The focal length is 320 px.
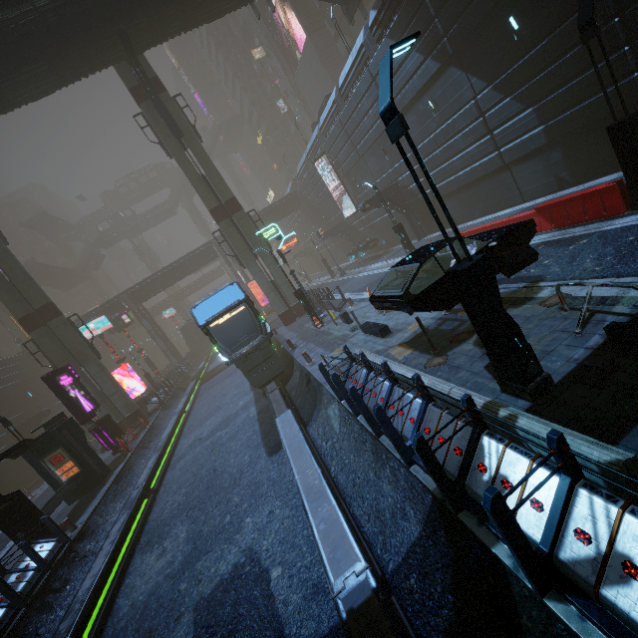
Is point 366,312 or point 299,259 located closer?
point 366,312

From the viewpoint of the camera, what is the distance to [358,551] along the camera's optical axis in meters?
4.99

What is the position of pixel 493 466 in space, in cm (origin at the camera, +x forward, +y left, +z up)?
(389, -213, -179)

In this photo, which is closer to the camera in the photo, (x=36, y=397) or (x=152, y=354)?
(x=36, y=397)

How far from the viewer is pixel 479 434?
420 centimetres

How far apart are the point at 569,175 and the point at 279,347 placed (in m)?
17.9

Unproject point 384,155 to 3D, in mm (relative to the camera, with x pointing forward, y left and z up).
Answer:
(24516, -5018, 12603)

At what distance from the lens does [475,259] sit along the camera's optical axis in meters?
4.83

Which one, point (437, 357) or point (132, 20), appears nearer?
point (437, 357)

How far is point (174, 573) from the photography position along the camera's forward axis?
8.21 m

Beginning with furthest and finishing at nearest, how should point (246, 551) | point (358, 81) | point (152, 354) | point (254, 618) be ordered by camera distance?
point (152, 354), point (358, 81), point (246, 551), point (254, 618)

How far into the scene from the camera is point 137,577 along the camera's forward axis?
8977 mm

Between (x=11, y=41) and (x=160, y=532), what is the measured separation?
23.4 metres

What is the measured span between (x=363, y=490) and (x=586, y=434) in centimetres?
424

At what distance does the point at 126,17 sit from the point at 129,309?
31364mm

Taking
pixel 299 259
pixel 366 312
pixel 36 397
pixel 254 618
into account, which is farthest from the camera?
pixel 299 259

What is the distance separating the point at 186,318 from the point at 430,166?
62.3 m

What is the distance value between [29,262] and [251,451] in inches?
2560

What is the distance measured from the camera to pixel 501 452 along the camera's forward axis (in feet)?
12.6

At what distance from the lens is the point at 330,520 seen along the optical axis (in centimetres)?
586

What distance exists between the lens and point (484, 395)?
5.93 meters

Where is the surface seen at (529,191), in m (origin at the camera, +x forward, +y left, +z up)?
(16.64, -11.00, 6.63)

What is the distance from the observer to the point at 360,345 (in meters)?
12.1
